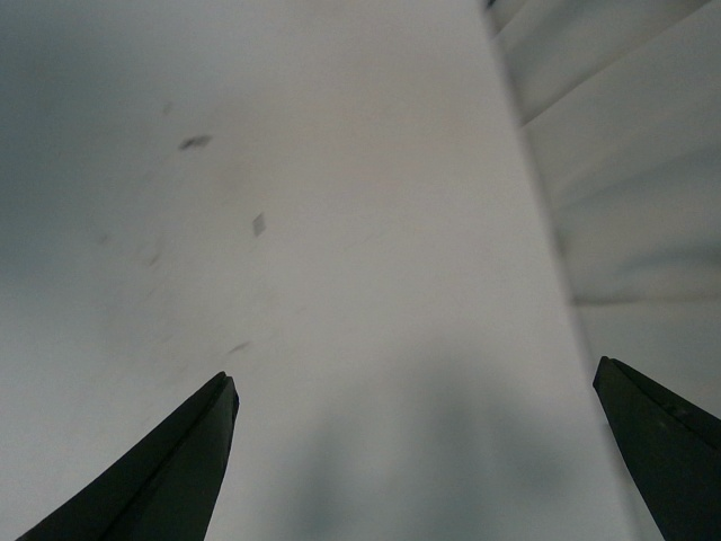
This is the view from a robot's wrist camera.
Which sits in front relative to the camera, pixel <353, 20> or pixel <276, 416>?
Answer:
pixel <276, 416>
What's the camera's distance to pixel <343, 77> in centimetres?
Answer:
28.6 cm
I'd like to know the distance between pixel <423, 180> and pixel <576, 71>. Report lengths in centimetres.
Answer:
12.6 cm
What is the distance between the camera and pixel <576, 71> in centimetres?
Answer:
29.6 cm
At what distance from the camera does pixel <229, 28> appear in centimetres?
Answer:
26.0 cm
